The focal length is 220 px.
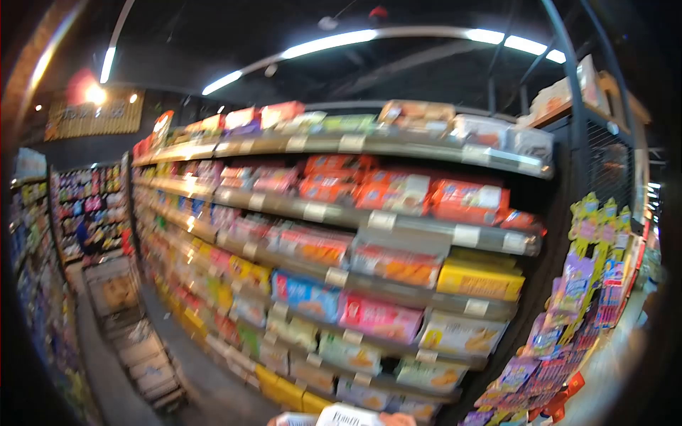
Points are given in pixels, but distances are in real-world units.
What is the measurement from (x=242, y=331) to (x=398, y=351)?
89.2 cm

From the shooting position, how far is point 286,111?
1.547 meters

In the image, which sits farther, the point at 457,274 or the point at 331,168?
the point at 331,168

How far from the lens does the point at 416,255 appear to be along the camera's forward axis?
2.000 feet

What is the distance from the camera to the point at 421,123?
512 millimetres

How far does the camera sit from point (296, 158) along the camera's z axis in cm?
89.0

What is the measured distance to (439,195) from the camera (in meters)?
0.517

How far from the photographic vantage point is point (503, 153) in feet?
1.335

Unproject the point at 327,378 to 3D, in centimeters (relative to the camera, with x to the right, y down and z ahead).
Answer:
(-7.3, 79.3, 85.6)

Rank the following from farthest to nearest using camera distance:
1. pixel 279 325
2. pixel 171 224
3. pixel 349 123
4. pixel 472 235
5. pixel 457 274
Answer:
pixel 171 224 → pixel 279 325 → pixel 349 123 → pixel 457 274 → pixel 472 235

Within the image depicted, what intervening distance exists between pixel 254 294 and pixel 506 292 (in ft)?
3.225

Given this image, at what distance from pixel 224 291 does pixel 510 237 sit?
1257 mm

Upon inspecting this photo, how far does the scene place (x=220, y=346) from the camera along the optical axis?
1.251 meters

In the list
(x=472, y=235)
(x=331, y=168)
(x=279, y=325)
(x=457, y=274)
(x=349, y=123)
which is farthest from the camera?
(x=279, y=325)

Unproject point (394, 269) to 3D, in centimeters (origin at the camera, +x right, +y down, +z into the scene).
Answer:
(15.0, 15.4, 60.6)

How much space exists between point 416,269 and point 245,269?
718 millimetres

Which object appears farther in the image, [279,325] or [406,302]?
[279,325]

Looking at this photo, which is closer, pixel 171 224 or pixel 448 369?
pixel 448 369

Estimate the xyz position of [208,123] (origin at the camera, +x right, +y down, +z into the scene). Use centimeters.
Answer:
(-151.7, -105.0, 196.6)

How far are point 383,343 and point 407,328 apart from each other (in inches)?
4.44

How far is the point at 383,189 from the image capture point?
58.6 centimetres

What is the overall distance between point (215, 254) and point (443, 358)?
1.109m

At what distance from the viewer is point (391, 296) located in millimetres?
634
